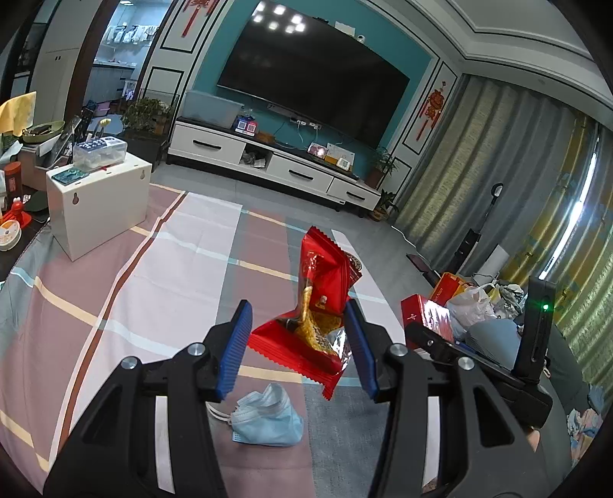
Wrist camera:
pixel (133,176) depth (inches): 11.8
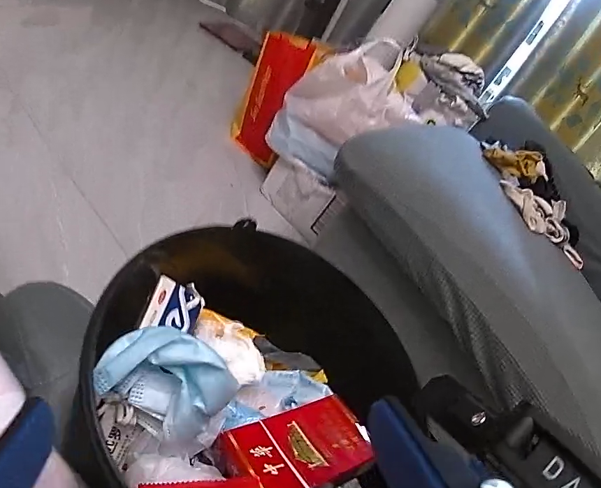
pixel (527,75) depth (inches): 56.3
